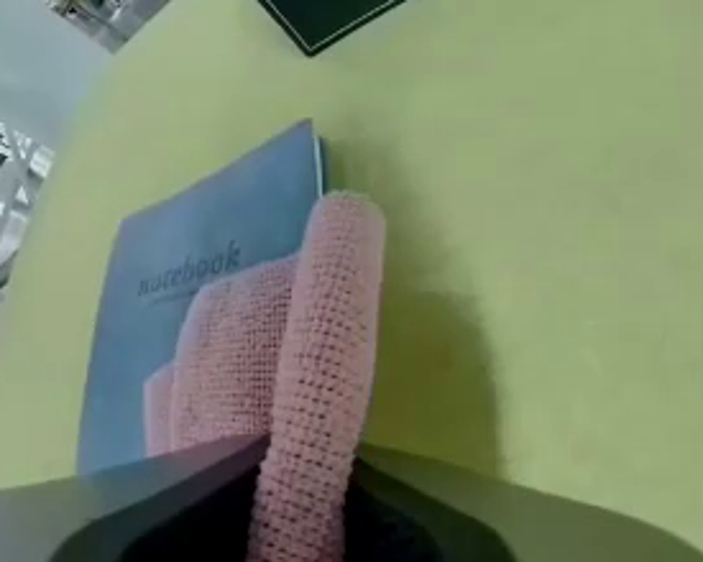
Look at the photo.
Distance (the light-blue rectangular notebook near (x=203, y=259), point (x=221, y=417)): 7.0 cm
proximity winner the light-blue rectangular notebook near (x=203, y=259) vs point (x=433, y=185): Point (x=433, y=185)
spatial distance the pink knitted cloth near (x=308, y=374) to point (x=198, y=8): 36.1 cm
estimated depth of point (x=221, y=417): 10.9 cm
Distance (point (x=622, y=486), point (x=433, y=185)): 9.6 cm
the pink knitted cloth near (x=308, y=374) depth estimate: 9.0 cm
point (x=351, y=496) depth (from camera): 8.5 cm
